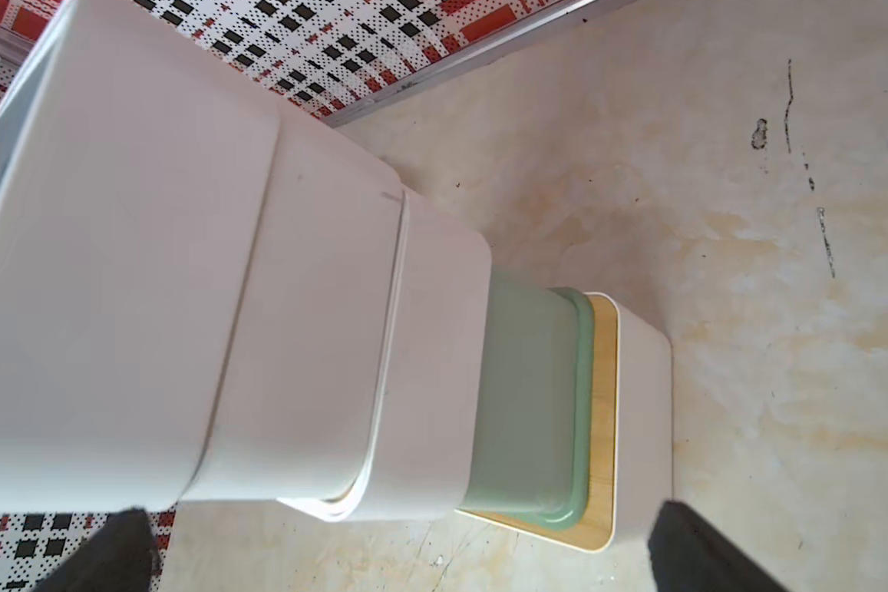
What left-right shift would put the TCP in line with the tan wood lid near (607, 421) (cm)? Round it. Format: JSON Use signs: + is right. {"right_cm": 11}
how far forward must the claw go to be level with the tan wood lid near (607, 421)
In cm, please. Round it. Format: JSON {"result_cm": 15}
